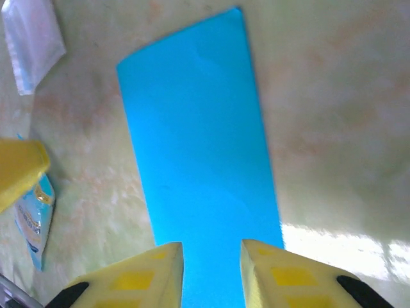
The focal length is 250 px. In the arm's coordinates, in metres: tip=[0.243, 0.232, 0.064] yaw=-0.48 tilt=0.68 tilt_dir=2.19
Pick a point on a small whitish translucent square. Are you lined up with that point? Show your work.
Small whitish translucent square: at (32, 38)
Spot straight below the gripper: (267, 208)
Gap right in the image ≈ -0.236 m
Gap up in the image ≈ 0.132 m
Image right, in the arm's axes = (cos(yaw), sin(yaw)) = (cos(-0.48), sin(-0.48)) = (0.887, -0.462)
Image up, in the arm's axes = (-sin(yaw), cos(yaw)) = (0.462, 0.887)
Move = gap right × image right + gap up × image up = -0.236 × (0.887, -0.462) + 0.132 × (0.462, 0.887) = (-0.148, 0.226) m
New position = tip + move = (0.243, 0.232) + (-0.148, 0.226) = (0.095, 0.458) m
Length of the move = √((-0.148)² + 0.226²) = 0.270 m
Lined up (within 0.02 m)? 0.270 ≥ 0.02, so no
